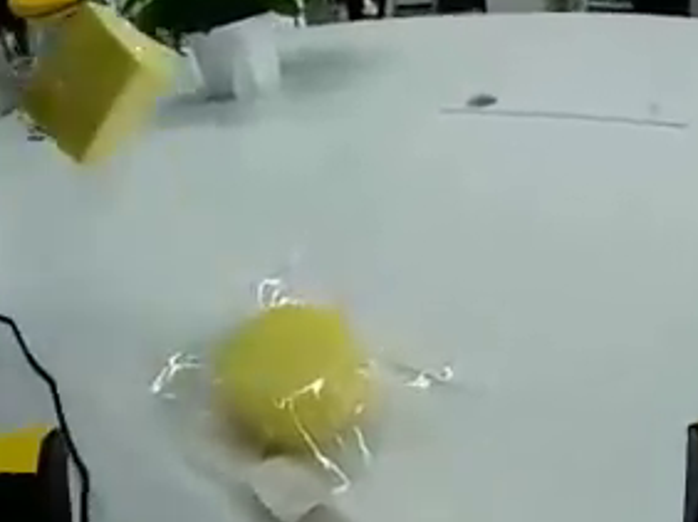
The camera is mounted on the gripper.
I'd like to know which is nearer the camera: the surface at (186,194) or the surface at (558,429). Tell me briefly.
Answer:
Going with the surface at (558,429).
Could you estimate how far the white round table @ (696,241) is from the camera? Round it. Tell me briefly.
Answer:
It's 31 cm away.
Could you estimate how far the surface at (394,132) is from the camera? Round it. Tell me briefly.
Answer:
57 cm or so.
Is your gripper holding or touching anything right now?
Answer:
No, nothing appears to be held between your gripper's jaws.
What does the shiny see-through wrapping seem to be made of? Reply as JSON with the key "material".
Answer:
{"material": "clear plastic"}
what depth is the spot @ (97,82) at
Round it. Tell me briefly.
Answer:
The camera is 28 cm from the spot @ (97,82).
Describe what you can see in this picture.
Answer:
A blurry view of a white table shows a round yellow item in shiny clear wrapping, with a yellow block-like object and a plant in a white pot farther back.
